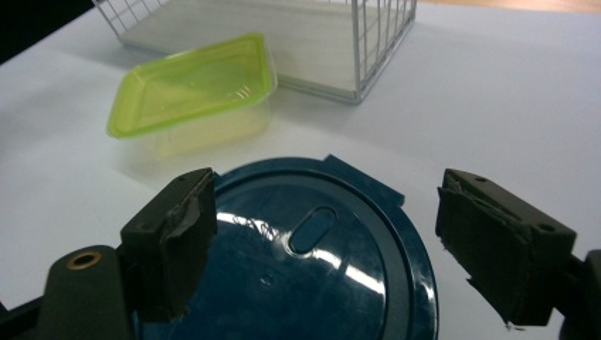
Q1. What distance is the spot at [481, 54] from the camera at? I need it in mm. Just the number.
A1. 314

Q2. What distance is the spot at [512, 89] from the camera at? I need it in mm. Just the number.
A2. 280

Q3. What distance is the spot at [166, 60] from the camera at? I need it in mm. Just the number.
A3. 320

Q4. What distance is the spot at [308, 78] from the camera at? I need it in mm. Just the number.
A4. 318

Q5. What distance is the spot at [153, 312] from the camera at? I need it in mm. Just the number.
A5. 67

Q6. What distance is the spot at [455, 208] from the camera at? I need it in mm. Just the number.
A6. 87

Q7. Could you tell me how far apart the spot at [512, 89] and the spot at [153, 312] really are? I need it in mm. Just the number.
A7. 328

